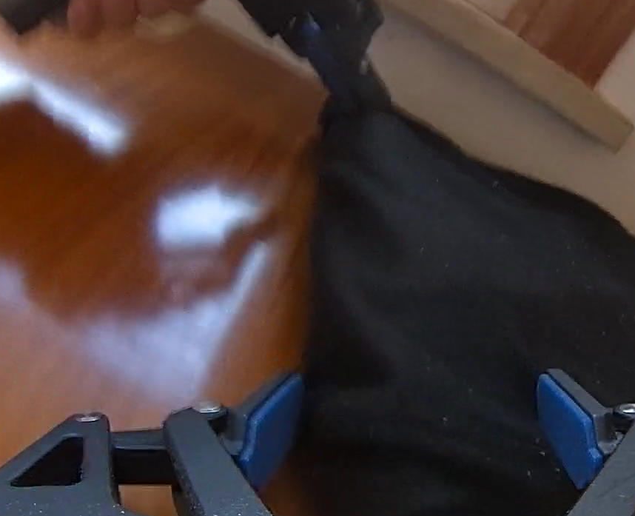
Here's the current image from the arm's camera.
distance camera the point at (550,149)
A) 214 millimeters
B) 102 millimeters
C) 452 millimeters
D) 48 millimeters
C)
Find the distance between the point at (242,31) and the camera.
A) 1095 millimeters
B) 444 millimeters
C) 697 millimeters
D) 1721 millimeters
B)
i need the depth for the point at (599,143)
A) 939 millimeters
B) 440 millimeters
B)
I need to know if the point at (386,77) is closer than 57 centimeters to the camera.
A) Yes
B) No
A)
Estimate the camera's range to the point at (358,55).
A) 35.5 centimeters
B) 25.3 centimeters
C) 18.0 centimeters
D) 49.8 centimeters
B)
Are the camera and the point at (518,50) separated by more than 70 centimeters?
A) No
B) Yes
A)
